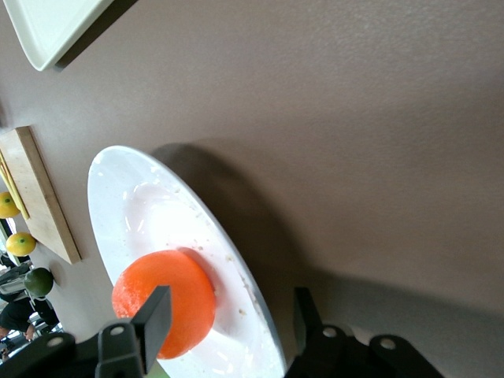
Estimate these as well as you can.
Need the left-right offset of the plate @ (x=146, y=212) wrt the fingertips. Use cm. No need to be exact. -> Left: 8 centimetres
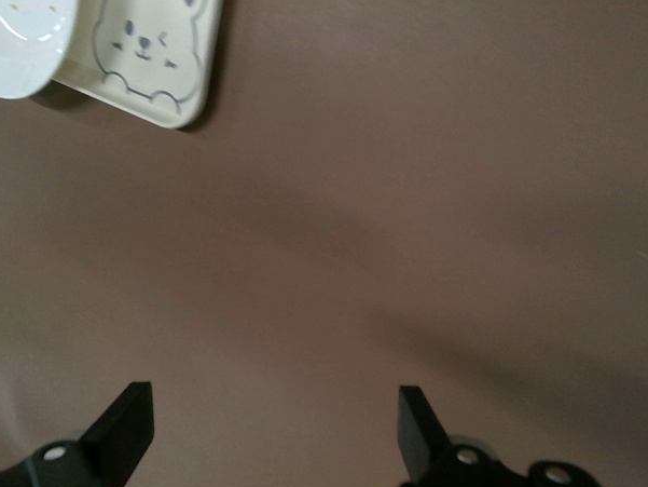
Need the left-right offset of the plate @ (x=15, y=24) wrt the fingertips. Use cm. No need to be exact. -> Left: 25 centimetres
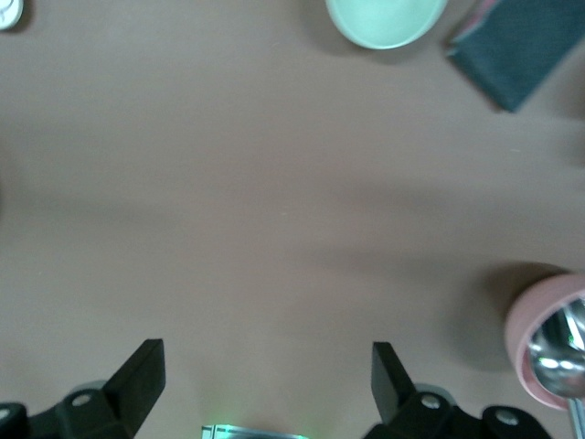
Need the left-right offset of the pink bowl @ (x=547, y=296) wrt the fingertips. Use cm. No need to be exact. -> Right: 34 centimetres
